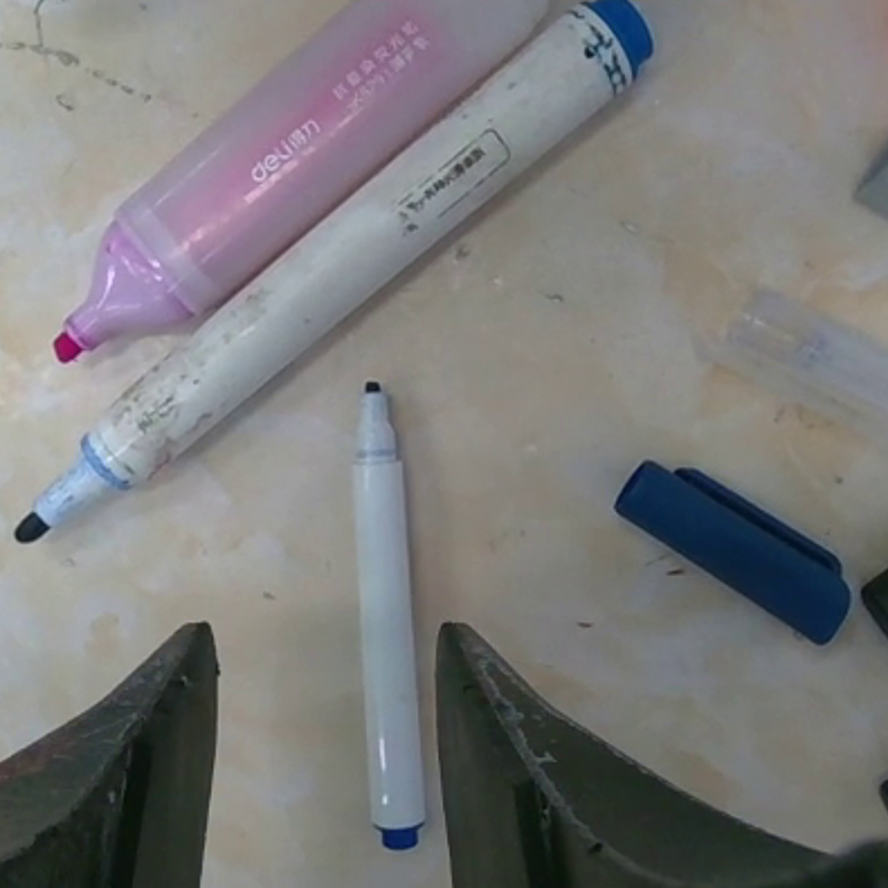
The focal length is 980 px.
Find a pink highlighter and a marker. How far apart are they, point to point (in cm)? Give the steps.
Pink highlighter: at (435, 23), depth ~ 15.6 cm
Marker: at (567, 73), depth ~ 15.4 cm
Difference in the image plane ~ 2.3 cm
Depth difference = 15.6 - 15.4 = 0.2 cm
Distance = sqrt(difference in the image plane**2 + depth difference**2) = sqrt(2.3**2 + 0.2**2) = 2.3 cm
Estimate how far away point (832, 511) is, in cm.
17.0
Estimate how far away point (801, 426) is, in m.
0.169
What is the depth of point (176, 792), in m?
0.104
